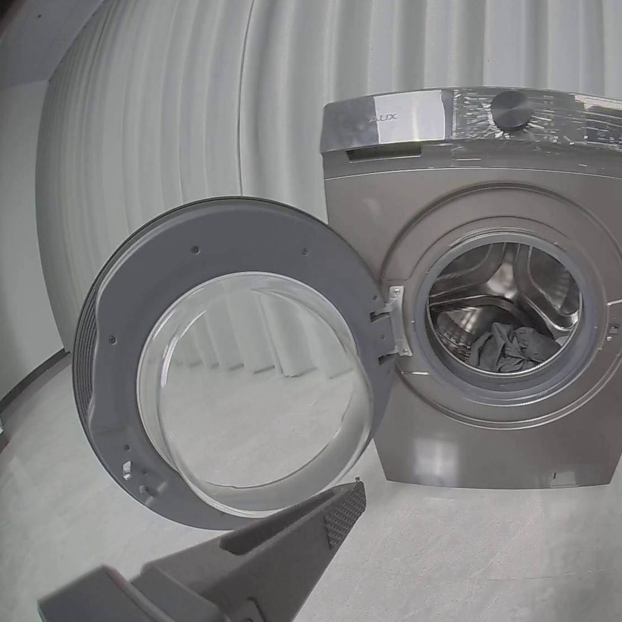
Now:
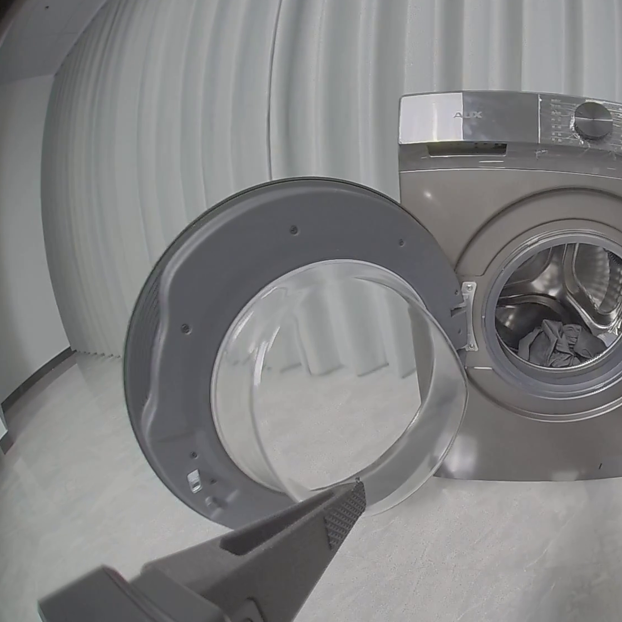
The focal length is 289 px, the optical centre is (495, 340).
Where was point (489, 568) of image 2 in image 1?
[431, 575]
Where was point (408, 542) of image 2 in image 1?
[356, 543]
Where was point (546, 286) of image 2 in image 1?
[505, 288]
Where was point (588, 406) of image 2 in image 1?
[535, 413]
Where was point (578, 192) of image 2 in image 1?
[502, 188]
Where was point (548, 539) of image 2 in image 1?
[495, 549]
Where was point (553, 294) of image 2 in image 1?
[509, 296]
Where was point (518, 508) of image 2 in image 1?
[468, 515]
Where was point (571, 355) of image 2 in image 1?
[523, 359]
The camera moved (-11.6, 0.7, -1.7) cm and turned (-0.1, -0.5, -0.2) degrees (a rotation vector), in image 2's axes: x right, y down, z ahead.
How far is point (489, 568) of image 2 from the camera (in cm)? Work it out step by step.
Match in image 1: (431, 575)
Lens distortion: too large to triangulate
Estimated depth: about 50.6 cm
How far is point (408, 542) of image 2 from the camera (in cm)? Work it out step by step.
Match in image 1: (356, 543)
Lens distortion: too large to triangulate
Estimated depth: about 55.0 cm
